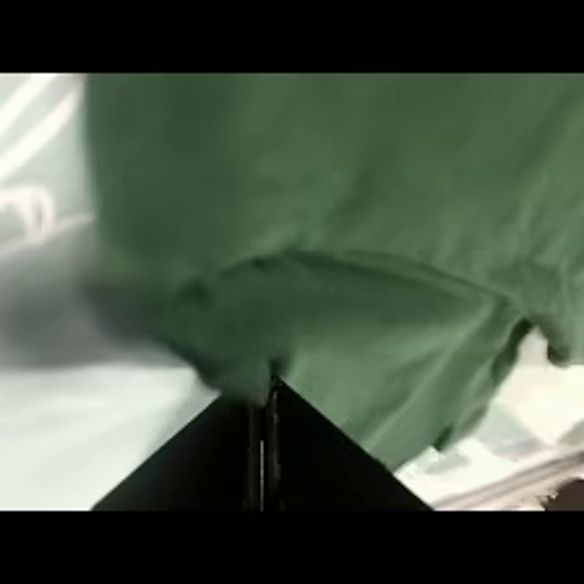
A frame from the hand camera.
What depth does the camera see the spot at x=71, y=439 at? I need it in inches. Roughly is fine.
6 inches
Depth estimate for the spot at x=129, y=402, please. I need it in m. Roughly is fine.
0.16 metres
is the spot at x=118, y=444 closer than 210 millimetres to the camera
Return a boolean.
true
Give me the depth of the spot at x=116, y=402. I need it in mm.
156 millimetres
